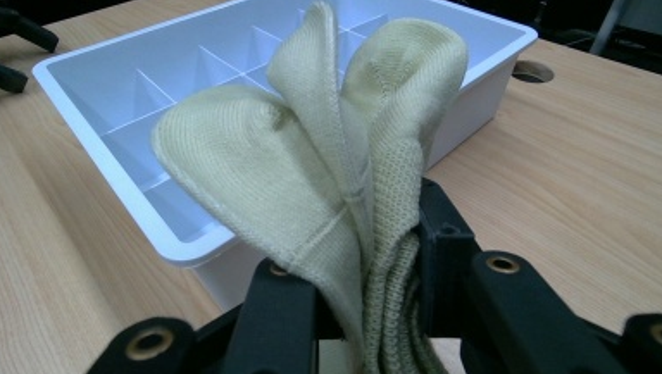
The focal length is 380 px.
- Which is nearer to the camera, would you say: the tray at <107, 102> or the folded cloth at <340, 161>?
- The folded cloth
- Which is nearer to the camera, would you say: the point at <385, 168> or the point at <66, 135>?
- The point at <385, 168>
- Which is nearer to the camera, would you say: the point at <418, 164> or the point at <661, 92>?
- The point at <418, 164>
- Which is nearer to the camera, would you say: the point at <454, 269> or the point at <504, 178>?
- The point at <454, 269>
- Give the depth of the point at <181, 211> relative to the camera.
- 241 mm
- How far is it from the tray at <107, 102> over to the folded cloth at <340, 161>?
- 313 mm
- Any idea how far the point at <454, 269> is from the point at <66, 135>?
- 397 mm
